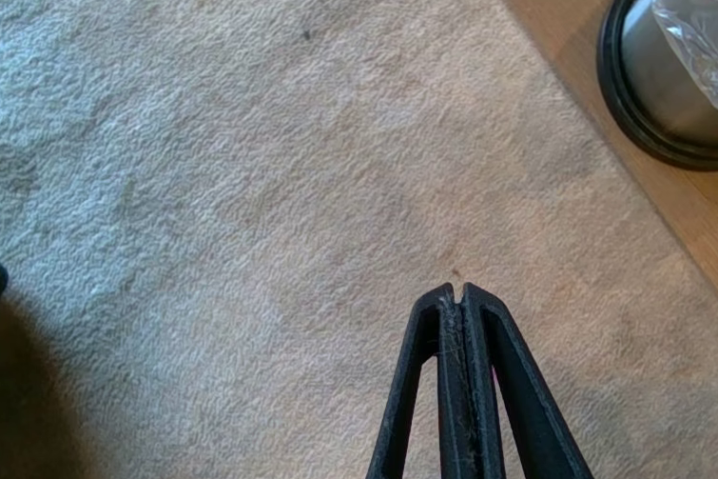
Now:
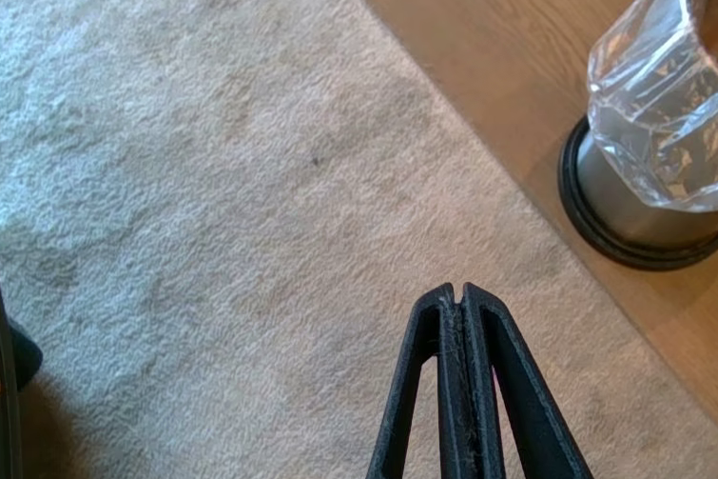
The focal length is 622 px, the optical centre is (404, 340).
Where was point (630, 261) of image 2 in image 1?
[675, 159]
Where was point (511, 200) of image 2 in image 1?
[539, 84]
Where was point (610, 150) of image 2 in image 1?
[674, 32]
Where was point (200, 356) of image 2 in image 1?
[184, 271]
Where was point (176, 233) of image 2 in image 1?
[147, 126]
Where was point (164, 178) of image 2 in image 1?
[129, 57]
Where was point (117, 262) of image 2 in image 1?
[82, 161]
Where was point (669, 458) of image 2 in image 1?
[701, 384]
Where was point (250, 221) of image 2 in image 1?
[232, 110]
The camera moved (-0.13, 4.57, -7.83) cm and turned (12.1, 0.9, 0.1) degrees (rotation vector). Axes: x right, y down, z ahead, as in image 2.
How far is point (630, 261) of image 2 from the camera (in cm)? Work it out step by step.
Match in image 1: (675, 159)
Lens distortion: small
Corrected for the turn = (675, 159) rotated by (-12.1, -0.9, -0.1) degrees = (653, 295)
Disparity in y = 295 − 261 = 34 px
Pixels from centre = 295 − 340 = -45 px
Depth = (focal length × move down − pixels from centre × move ahead) ÷ disparity = (622 × 4.57 − (-45) × (-7.83)) ÷ 34 = (2842.54 − 352.35) ÷ 34 = 2490.19 ÷ 34 = 73.2 cm
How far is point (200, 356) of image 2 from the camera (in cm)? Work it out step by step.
Match in image 1: (184, 271)
Lens distortion: small
Corrected for the turn = (184, 271) rotated by (-12.1, -0.9, -0.1) degrees = (173, 403)
Disparity in y = 403 − 356 = 47 px
Pixels from centre = 403 − 340 = 63 px
Depth = (focal length × move down − pixels from centre × move ahead) ÷ disparity = (622 × 4.57 − 63 × (-7.83)) ÷ 47 = (2842.54 − (-493.29)) ÷ 47 = 3335.83 ÷ 47 = 71.0 cm
